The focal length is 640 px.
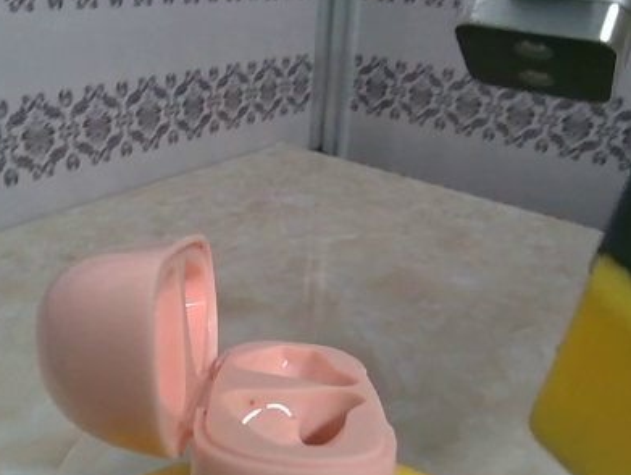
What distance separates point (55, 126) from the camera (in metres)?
0.529

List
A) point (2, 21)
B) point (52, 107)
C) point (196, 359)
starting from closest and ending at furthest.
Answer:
1. point (196, 359)
2. point (2, 21)
3. point (52, 107)

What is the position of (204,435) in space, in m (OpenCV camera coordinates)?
(-0.011, 0.019, 0.060)

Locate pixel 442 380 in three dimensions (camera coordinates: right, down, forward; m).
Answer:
(0.073, 0.083, 0.368)

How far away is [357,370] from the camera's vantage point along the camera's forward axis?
0.284 feet

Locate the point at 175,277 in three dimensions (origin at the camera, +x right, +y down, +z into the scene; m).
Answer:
(-0.018, 0.005, 0.079)

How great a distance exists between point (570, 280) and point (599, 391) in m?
0.434

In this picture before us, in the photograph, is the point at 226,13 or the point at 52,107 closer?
the point at 52,107

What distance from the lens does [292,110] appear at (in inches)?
31.19

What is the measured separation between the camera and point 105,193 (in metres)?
0.591

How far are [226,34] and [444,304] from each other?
0.381 m

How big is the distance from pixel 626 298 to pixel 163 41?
57.7 centimetres

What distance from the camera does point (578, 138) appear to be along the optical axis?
2.208 ft

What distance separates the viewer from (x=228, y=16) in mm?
659

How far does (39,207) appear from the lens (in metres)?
0.537

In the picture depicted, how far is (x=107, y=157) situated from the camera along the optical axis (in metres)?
0.582

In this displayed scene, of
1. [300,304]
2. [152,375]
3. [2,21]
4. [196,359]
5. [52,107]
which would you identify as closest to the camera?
[152,375]

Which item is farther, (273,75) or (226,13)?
(273,75)

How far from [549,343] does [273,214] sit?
269 millimetres

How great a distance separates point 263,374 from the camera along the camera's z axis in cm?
8.1

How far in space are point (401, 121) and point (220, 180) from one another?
0.830 ft

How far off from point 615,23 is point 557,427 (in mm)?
98

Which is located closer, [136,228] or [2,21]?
[2,21]
